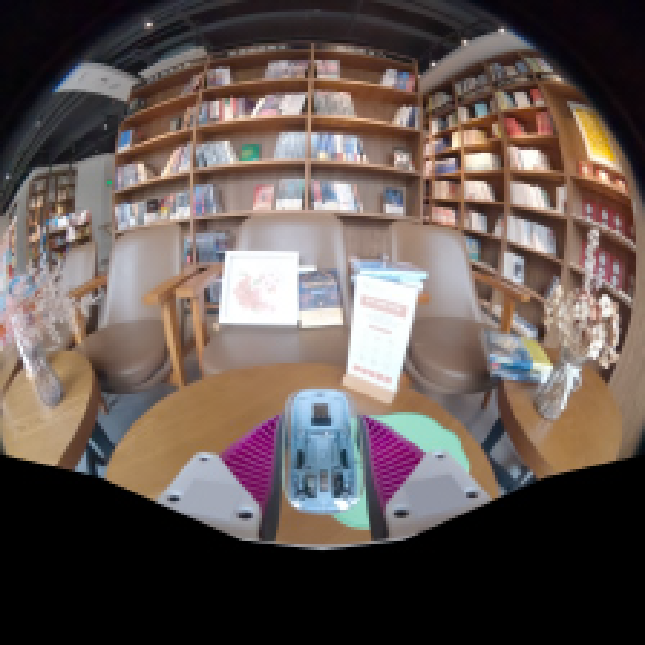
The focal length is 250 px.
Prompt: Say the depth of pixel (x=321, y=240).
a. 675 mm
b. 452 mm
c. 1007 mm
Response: c

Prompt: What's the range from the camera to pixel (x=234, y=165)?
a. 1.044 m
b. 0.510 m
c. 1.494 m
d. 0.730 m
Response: c

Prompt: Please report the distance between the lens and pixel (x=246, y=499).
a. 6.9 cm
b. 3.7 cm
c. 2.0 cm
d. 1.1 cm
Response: a

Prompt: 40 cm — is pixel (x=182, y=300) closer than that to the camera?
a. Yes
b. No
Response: b

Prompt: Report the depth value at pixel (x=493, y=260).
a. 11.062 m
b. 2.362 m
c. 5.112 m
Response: b

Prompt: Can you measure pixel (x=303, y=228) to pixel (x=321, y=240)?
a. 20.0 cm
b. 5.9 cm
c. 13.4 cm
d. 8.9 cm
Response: d

